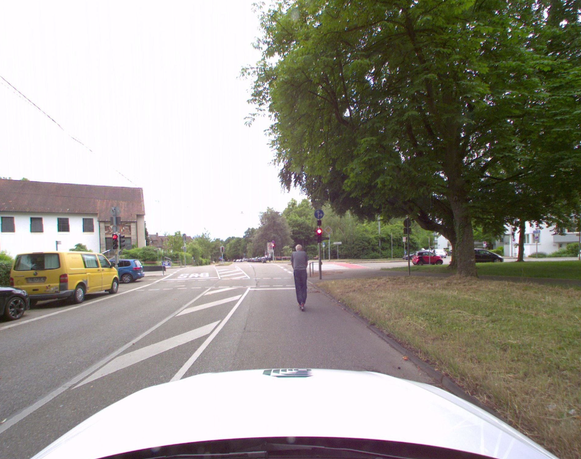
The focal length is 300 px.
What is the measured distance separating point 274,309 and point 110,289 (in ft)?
29.9

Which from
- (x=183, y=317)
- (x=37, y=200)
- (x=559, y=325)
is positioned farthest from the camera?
(x=37, y=200)

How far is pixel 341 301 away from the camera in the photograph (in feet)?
30.7

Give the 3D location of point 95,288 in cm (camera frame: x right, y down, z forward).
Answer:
(-798, 238, 1180)

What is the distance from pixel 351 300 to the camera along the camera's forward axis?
8584 millimetres

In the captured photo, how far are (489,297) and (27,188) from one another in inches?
2437

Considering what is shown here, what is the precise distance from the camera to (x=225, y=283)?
56.1 ft

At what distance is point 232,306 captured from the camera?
907cm

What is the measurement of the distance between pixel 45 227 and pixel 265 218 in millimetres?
35459

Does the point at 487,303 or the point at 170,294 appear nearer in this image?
the point at 487,303

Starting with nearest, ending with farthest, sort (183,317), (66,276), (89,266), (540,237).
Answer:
(183,317)
(66,276)
(89,266)
(540,237)

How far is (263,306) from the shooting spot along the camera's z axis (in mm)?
9072

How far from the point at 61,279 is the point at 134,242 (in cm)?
4166

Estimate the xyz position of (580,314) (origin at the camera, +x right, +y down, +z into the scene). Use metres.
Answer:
(4.81, 1.41, 4.97)

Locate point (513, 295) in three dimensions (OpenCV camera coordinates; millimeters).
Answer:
(5200, 1537, 6995)

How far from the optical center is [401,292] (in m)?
8.70

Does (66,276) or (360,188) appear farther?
(360,188)

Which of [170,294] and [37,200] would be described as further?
[37,200]

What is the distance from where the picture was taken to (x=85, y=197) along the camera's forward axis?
49298 millimetres

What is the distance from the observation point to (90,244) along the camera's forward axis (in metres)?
46.8

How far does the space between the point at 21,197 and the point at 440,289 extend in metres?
58.5

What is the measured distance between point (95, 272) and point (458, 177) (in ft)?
47.4

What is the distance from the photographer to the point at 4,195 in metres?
44.2
